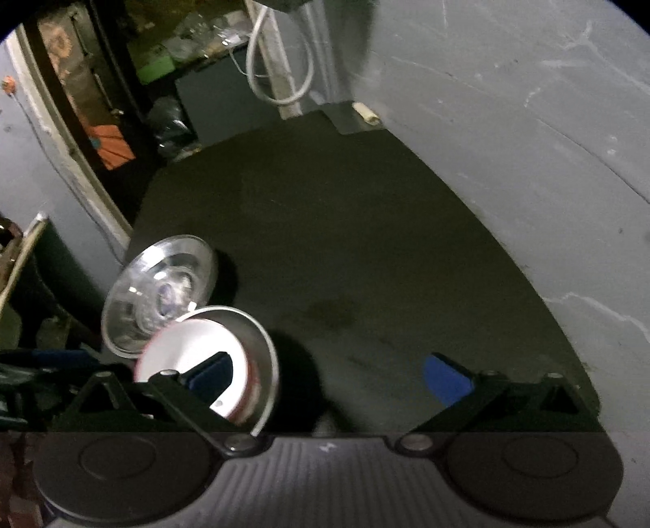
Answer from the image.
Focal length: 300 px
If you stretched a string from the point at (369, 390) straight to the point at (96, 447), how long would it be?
About 19.8 cm
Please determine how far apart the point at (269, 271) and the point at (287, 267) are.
About 2.0 cm
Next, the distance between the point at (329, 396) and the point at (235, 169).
About 41.4 cm
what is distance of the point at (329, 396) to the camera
About 22.1 cm
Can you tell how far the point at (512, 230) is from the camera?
About 25.6 cm
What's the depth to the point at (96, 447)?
About 4.2 cm
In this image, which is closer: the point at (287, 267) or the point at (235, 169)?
The point at (287, 267)
